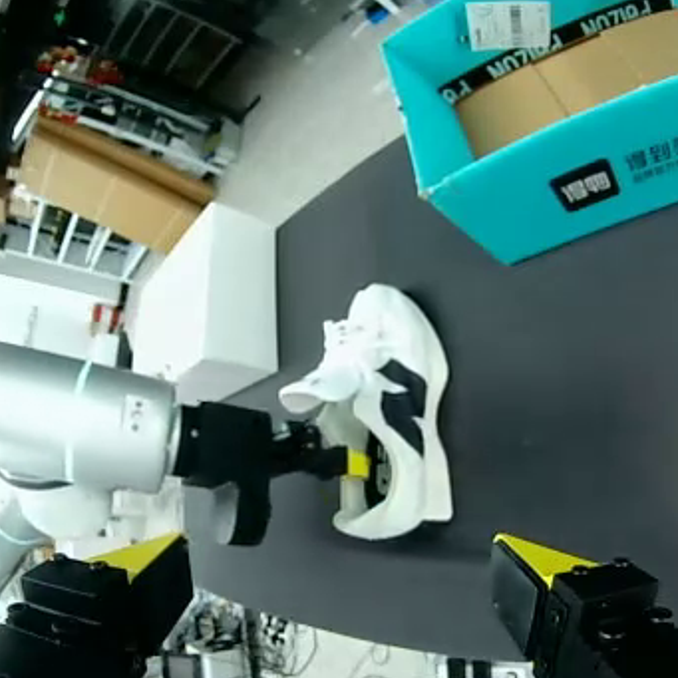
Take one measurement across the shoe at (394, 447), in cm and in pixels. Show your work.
Physical size ≈ 23.0 cm
Edges: (339, 323), (426, 519)
Apparent size = √((426 - 339)² + (519 - 323)²) = 214 px
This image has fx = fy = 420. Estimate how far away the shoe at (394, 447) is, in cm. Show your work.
Distance = focal length · physical size / apparent size = 420 · 23.0 / 214 = 45.1 cm
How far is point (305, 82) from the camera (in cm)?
254.3
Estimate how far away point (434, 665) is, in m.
1.077
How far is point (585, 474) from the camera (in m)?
0.330
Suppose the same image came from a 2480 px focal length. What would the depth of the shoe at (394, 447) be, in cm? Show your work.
Distance = focal length · physical size / apparent size = 2480 · 23.0 / 214 = 266.5 cm
